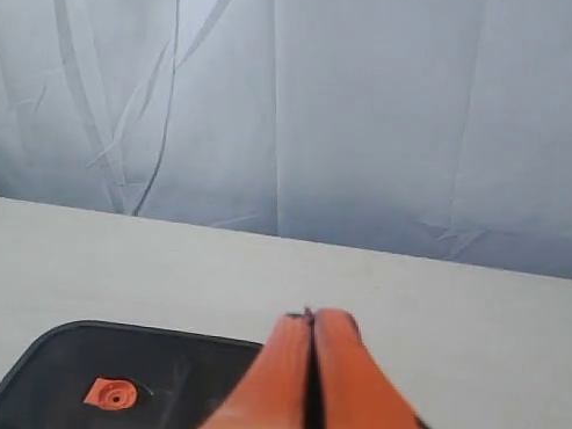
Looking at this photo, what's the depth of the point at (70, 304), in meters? Somewhere near 0.65 meters.
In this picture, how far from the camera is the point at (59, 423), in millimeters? That's 435 millimeters.
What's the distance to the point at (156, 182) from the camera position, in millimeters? About 875 millimeters.
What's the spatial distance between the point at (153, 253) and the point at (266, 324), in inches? I'd say 8 inches.
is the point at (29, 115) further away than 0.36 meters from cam Yep
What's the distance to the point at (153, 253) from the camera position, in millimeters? 732 millimeters, roughly.
